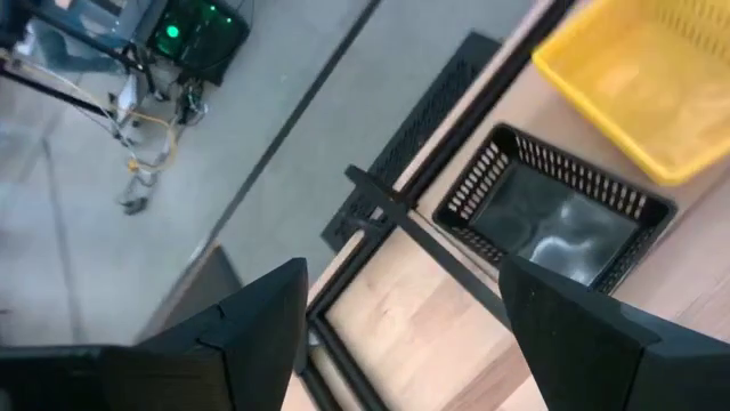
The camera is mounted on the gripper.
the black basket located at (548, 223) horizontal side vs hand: right
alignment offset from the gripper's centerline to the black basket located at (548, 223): right by 0.159 m, down by 0.076 m
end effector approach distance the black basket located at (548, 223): 0.228 m
